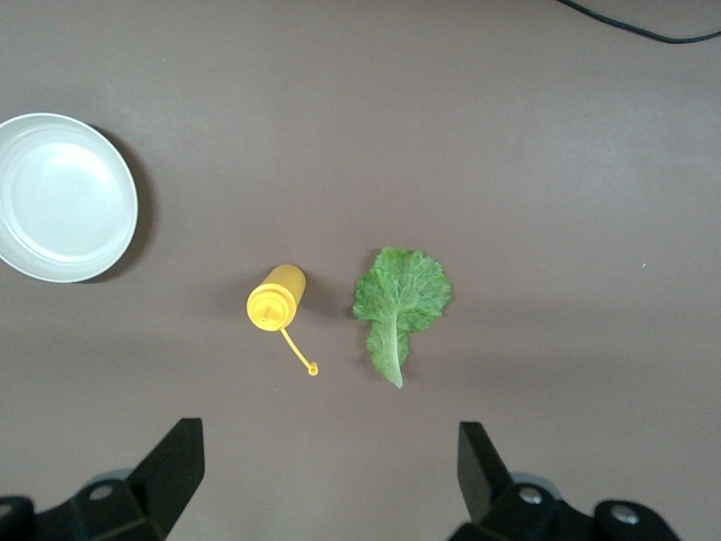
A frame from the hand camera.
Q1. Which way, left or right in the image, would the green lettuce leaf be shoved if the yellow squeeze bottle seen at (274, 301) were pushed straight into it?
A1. Right.

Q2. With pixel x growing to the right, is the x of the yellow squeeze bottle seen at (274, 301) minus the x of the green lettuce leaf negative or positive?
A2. Negative.

